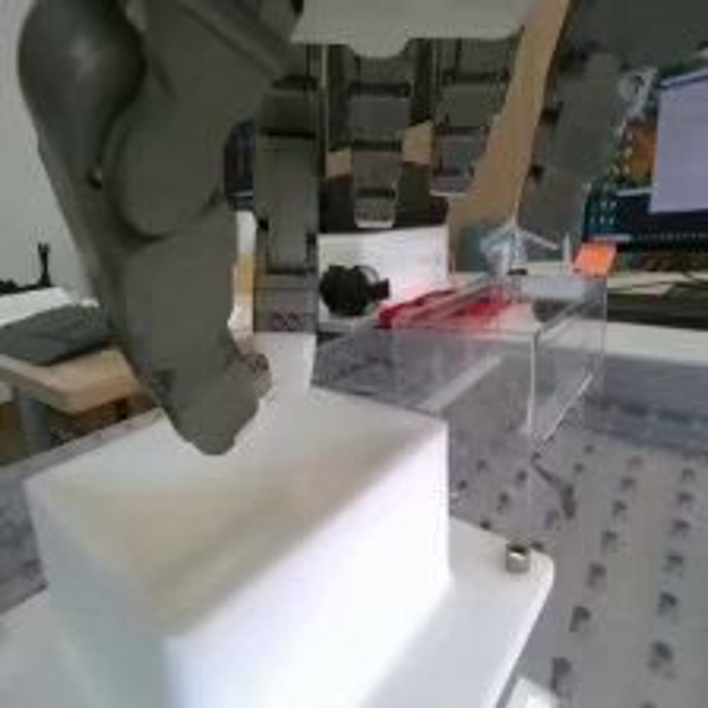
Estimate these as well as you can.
true distance the spot at (605, 406) to the spot at (504, 586) = 21 centimeters.
the spot at (504, 390) distance from viewpoint = 27 centimeters.
depth at the spot at (33, 175) = 258 centimeters.
camera range to the spot at (39, 260) = 263 centimeters.
